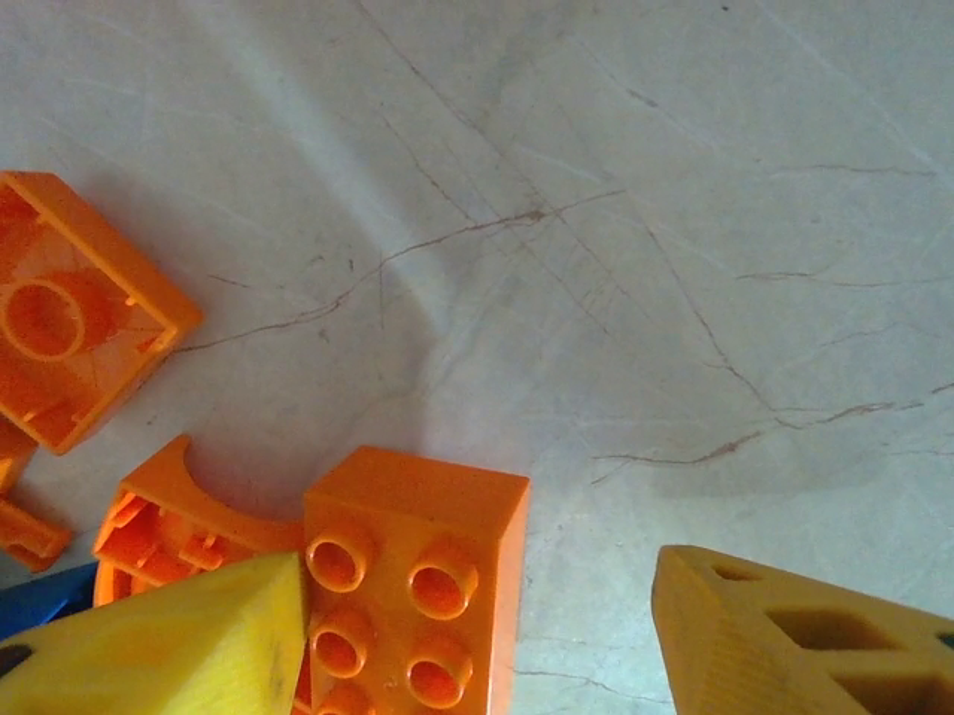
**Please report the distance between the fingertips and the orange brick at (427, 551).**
roughly 1.2 centimetres

